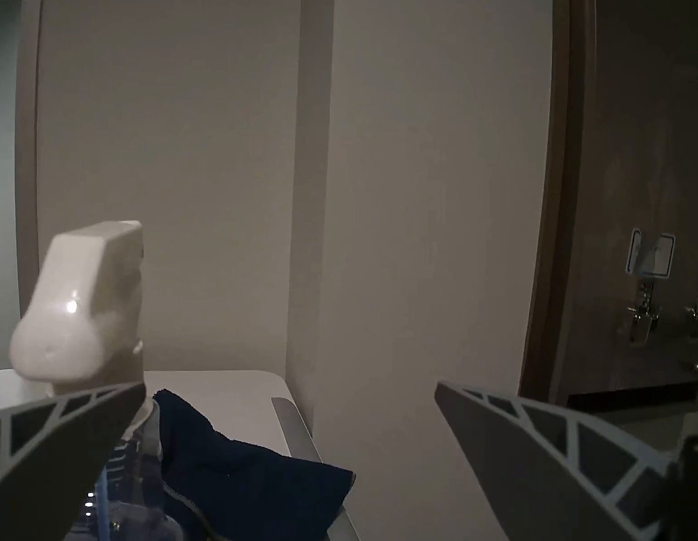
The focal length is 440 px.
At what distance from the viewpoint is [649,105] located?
532 mm

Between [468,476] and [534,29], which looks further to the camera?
[468,476]

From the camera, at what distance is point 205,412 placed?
1.829ft

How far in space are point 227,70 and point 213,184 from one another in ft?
0.616

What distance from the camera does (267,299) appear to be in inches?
29.91

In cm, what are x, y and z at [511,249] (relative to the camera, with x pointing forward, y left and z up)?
(57.3, -20.7, 2.6)

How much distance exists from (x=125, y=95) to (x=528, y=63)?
1.950ft

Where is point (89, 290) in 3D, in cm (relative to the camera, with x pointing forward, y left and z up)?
(10.3, 6.6, -0.5)

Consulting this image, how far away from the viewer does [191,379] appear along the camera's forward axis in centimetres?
65.6

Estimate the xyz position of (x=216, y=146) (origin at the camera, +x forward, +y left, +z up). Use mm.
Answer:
(699, 213, 205)

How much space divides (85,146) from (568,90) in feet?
2.345

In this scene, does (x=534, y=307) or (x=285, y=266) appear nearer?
(x=534, y=307)

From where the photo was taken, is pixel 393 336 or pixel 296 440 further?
pixel 393 336

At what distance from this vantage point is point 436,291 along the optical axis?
0.556 metres

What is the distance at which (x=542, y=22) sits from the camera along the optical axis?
21.14 inches

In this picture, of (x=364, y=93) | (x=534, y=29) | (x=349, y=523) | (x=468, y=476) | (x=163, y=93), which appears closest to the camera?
(x=349, y=523)

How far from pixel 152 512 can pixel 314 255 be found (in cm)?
40.5

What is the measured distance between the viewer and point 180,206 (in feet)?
2.303

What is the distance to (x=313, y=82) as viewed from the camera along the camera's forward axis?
57.0cm

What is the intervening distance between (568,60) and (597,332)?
34.4cm

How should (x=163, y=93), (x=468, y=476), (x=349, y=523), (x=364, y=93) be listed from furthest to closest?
(x=163, y=93), (x=468, y=476), (x=364, y=93), (x=349, y=523)

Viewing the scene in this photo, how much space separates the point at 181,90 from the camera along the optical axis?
67.2 cm

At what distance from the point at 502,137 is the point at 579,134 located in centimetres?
9.0
